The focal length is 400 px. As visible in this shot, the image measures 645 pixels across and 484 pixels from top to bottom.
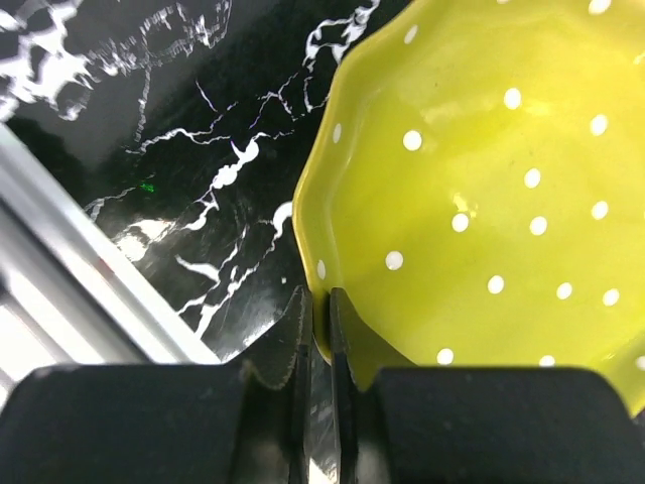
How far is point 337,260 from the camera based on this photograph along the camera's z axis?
0.152 m

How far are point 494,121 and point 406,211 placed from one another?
48 millimetres

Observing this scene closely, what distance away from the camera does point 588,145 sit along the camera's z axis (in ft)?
0.506

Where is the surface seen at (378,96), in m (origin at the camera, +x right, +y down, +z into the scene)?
(0.020, -0.058, 0.153)

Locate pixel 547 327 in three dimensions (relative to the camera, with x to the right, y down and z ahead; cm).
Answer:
(9.6, 3.5, 17.0)

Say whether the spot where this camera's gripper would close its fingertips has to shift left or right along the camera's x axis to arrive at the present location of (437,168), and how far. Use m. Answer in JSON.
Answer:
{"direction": "right", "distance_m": 0.046}

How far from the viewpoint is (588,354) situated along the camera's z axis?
17.9 centimetres

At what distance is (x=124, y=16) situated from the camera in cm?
18.1

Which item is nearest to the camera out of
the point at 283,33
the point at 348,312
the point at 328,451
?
the point at 348,312

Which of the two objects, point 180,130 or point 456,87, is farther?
point 180,130

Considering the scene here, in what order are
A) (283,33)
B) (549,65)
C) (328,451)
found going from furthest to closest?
(328,451) > (283,33) > (549,65)

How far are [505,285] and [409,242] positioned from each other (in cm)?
4.6

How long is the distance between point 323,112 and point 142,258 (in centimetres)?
11.2

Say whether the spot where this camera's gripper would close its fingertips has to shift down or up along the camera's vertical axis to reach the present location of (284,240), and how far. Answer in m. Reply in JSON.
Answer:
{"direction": "up", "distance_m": 0.022}

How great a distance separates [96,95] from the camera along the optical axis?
0.603 ft

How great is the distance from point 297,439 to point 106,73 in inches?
7.33

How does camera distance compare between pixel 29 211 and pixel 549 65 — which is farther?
pixel 29 211

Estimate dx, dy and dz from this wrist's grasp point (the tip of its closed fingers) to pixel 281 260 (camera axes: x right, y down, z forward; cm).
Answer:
(-2.0, -1.2, 4.3)

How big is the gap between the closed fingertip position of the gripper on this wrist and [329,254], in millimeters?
16

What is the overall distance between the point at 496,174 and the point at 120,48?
177mm

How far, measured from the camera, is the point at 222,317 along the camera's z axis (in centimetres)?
19.5

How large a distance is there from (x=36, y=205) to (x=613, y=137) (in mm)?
258

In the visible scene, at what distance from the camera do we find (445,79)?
0.147 metres

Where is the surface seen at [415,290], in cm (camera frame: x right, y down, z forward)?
(3.6, 1.8, 16.0)

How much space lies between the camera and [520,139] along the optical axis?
0.153m

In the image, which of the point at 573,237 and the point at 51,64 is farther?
the point at 51,64

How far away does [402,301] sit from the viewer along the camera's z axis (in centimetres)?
16.1
